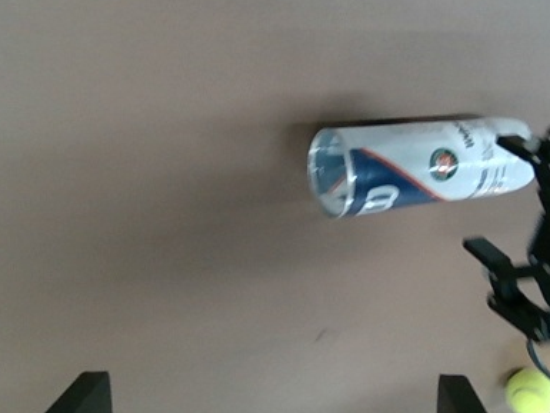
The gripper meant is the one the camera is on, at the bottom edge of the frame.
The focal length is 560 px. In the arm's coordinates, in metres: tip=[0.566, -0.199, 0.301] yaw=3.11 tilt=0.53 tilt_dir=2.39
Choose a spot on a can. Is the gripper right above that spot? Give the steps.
Can: pixel (366, 169)
Going straight down, the gripper lands at: (132, 127)
Error right in the picture ≈ 0.163 m
Error up in the picture ≈ -0.038 m
Picture right, in the arm's axes = (cos(yaw), sin(yaw)) = (cos(3.11), sin(3.11)) = (-1.000, 0.032)
Picture up, in the arm's axes = (-sin(yaw), cos(yaw)) = (-0.032, -1.000)
Move = error right * picture right + error up * picture up = 0.163 * (-1.000, 0.032) + (-0.038) * (-0.032, -1.000) = (-0.162, 0.043) m
Target = tip + move = (0.566, -0.199) + (-0.162, 0.043) = (0.404, -0.156) m
Distance to move = sqrt((-0.162)^2 + 0.043^2) = 0.168 m
Lined up (within 0.02 m)? 0.168 >= 0.02, so no
